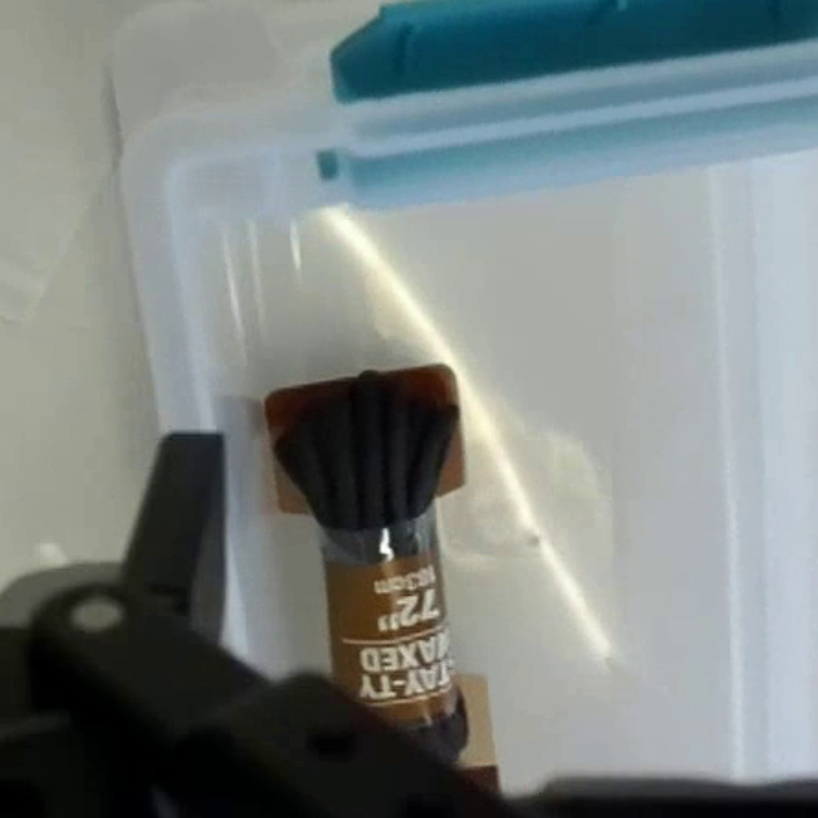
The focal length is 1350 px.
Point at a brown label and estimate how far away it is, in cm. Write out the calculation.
Pixel: (387, 609)
Edge pixels: (332, 648), (445, 636)
Span in the image = sqrt((445 - 332)**2 + (648 - 636)**2) = 114 px
Real span ~ 2.7 cm
Distance = focal length * real span / span in the image = 1350 * 2.7 / 114 = 32.0 cm
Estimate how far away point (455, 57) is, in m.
0.21
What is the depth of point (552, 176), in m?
0.21
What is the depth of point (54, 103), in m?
0.32
